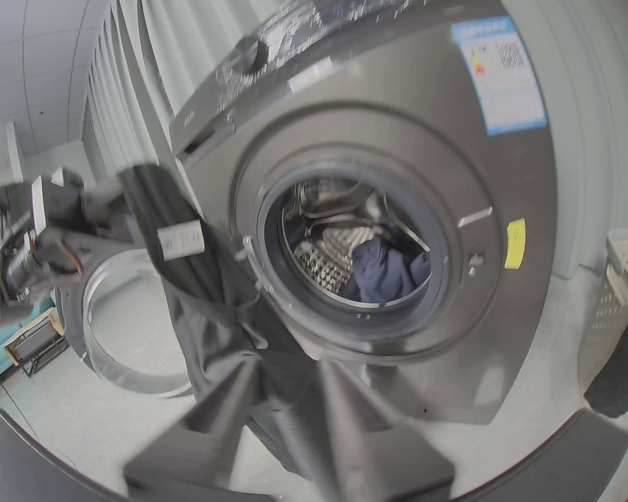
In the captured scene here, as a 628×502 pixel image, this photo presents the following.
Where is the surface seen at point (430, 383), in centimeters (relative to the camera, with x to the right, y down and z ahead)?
(22.7, 25.1, 34.9)

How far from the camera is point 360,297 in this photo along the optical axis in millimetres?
547

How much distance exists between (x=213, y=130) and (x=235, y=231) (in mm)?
203

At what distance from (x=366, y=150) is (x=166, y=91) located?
139.0cm

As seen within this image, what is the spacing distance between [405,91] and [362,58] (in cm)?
5.7

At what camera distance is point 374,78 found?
0.180 meters

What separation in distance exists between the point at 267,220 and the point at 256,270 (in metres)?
0.133

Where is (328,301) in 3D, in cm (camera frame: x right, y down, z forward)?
(3.3, 11.2, 46.7)

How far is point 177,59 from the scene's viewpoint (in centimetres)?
77.1

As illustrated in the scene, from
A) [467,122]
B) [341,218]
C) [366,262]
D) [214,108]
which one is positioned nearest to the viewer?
[467,122]

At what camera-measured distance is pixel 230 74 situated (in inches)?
9.48

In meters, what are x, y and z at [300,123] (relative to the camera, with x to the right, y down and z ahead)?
(-0.015, -0.166, 0.251)

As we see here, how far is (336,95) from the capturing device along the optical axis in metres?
0.207

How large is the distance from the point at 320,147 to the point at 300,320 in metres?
0.358

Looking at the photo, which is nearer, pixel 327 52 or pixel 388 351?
pixel 327 52

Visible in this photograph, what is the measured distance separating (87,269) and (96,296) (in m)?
0.057

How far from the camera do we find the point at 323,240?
0.698 m

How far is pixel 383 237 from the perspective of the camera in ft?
1.857

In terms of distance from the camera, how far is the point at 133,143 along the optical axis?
1.102 metres

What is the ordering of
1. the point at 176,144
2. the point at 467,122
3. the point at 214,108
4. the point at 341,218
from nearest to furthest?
the point at 467,122, the point at 214,108, the point at 176,144, the point at 341,218

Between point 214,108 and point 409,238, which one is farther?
point 409,238

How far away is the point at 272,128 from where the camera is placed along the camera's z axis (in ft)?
0.876
